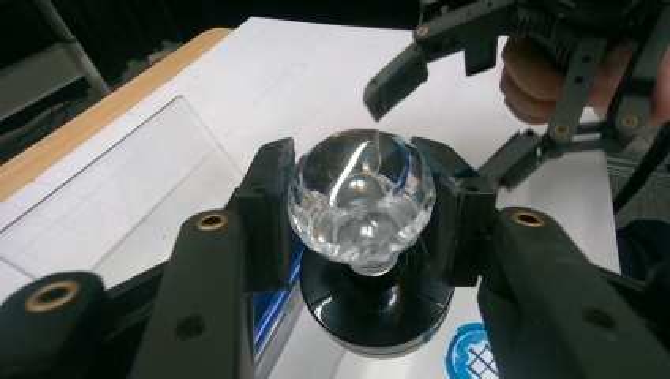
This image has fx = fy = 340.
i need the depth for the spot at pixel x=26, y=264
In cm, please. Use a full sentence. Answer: The camera is separated from the spot at pixel x=26, y=264 by 17.6 cm.
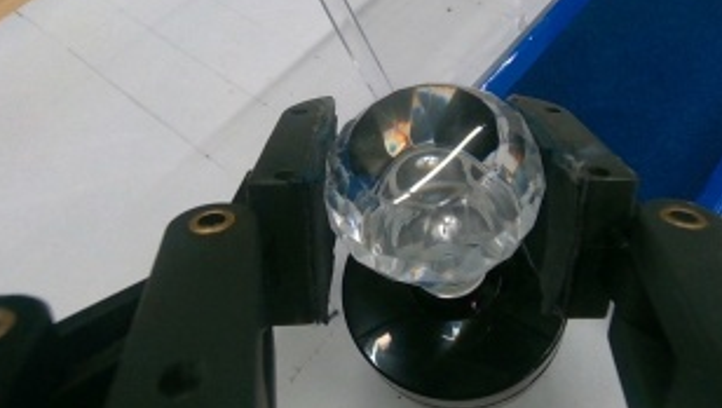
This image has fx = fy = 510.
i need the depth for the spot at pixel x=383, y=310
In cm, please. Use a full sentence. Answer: The camera is separated from the spot at pixel x=383, y=310 by 11.1 cm.
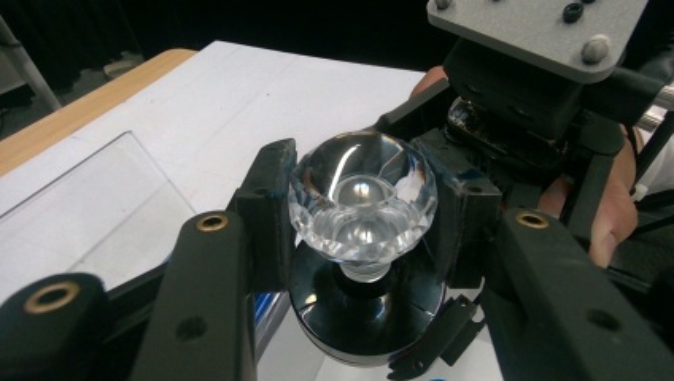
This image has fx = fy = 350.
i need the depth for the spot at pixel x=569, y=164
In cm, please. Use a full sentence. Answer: The camera is separated from the spot at pixel x=569, y=164 by 13.7 cm.
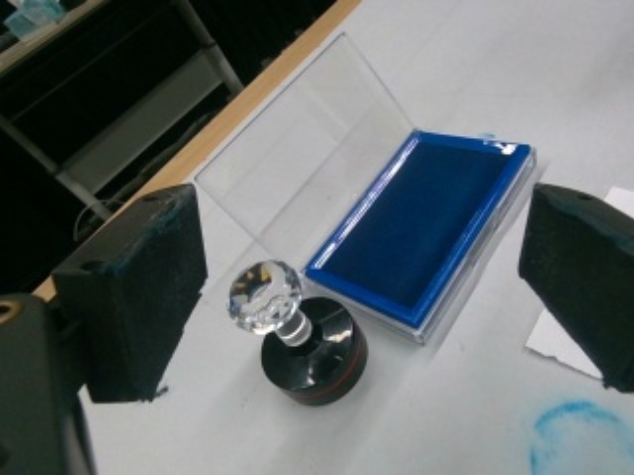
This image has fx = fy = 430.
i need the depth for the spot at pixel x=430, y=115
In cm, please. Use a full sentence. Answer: The camera is separated from the spot at pixel x=430, y=115 by 33.3 cm.
